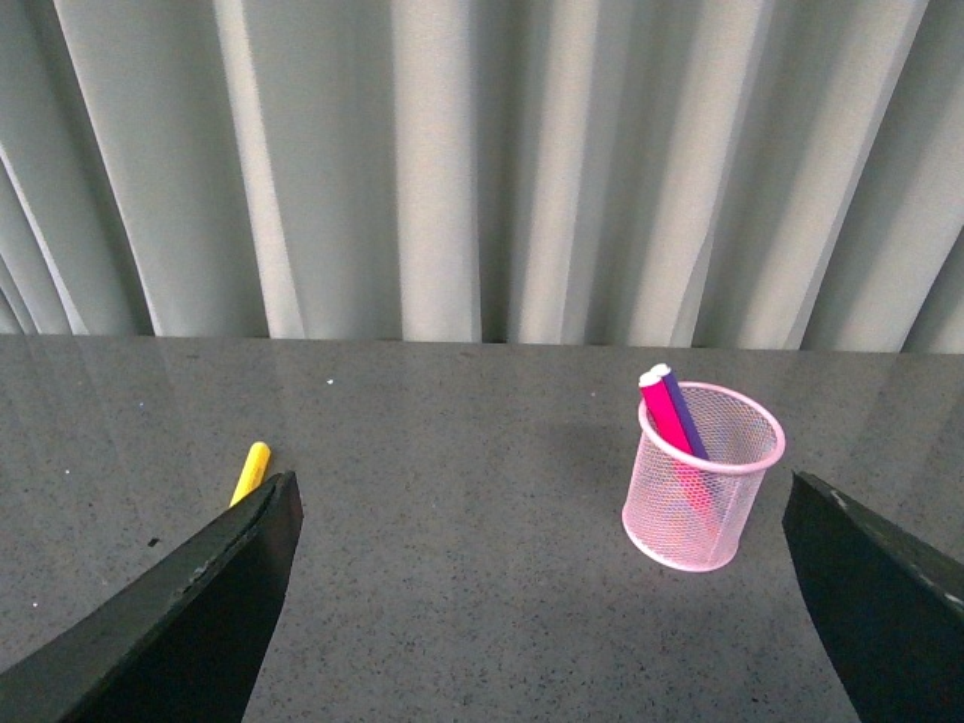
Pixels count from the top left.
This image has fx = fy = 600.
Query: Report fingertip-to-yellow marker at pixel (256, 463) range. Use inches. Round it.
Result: 16 inches
